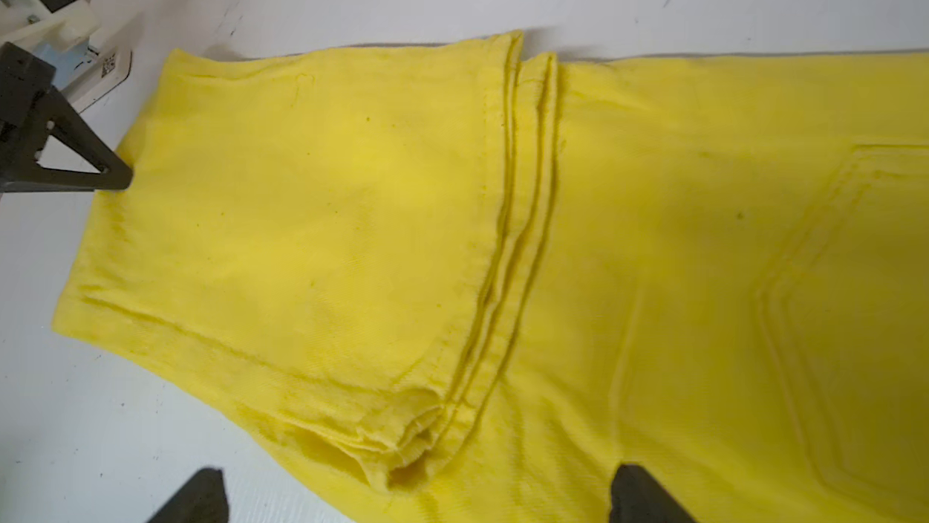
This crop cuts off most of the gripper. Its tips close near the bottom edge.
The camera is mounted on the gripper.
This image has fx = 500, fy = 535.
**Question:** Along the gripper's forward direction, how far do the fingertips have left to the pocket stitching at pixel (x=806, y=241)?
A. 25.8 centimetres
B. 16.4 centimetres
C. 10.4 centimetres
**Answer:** C

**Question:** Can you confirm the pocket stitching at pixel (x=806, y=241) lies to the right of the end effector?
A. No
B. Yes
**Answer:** B

